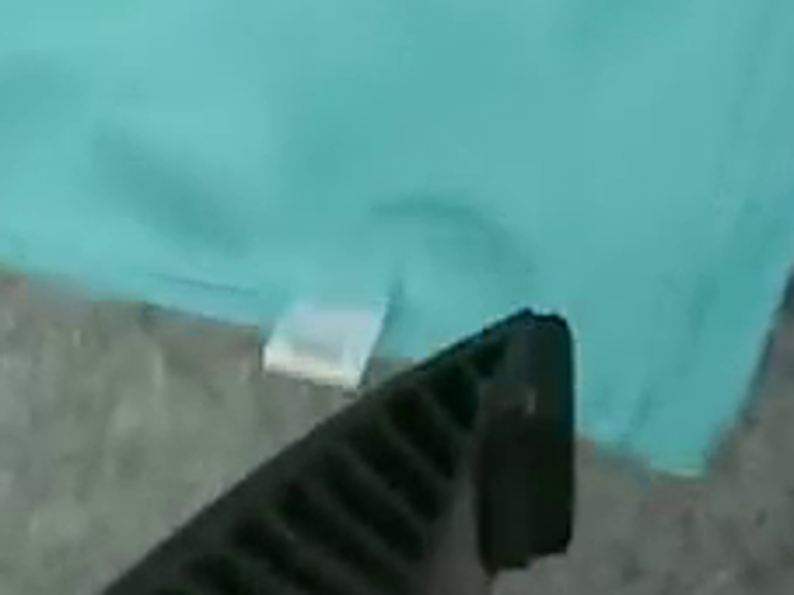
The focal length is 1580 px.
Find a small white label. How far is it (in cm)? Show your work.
Location: (327, 341)
Endpoints: (278, 322), (376, 349)
Apparent size = sqrt((376 - 278)^2 + (349 - 322)^2) = 102 px
Real size ≈ 1.5 cm
Depth = focal length * real size / apparent size = 1580 * 1.5 / 102 = 23.2 cm
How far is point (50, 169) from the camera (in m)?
0.231
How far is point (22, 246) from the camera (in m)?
0.232
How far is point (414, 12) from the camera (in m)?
0.240
